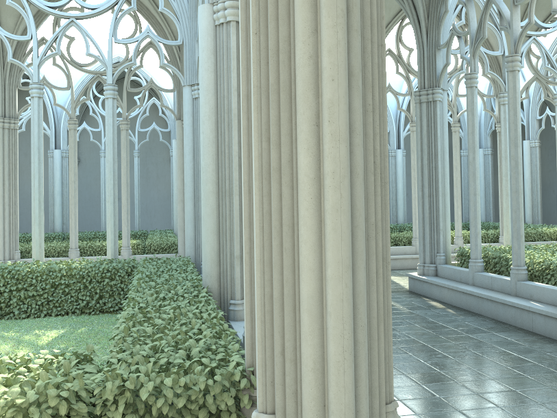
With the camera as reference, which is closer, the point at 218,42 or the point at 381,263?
the point at 381,263

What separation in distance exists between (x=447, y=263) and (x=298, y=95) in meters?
10.0

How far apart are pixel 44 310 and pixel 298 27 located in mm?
8475

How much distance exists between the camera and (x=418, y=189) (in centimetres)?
1219

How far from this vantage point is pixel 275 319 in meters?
2.95

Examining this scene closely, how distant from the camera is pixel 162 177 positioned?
28168 mm

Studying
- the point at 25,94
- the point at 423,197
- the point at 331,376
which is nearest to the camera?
the point at 331,376

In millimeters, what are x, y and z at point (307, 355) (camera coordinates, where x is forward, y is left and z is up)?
(2871, -135, -685)

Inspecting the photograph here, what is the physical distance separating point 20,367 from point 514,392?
443 cm

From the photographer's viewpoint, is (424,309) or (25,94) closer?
(424,309)

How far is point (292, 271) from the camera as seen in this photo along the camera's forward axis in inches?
116

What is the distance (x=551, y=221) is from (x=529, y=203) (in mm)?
6688

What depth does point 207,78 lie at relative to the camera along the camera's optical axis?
6.69 meters

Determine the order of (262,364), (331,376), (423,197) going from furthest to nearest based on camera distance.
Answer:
(423,197)
(262,364)
(331,376)

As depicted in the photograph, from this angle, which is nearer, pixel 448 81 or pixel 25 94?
pixel 448 81

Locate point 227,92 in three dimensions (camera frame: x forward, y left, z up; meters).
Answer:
(6.59, 0.56, 1.27)

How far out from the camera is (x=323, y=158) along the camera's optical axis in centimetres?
282

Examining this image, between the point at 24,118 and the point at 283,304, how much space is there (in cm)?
2265

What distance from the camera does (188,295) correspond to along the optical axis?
615cm

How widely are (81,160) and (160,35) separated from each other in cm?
1333

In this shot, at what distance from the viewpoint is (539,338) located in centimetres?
802

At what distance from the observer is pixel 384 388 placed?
10.0 feet

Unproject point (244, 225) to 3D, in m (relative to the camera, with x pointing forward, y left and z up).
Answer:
(3.41, 0.19, -0.09)
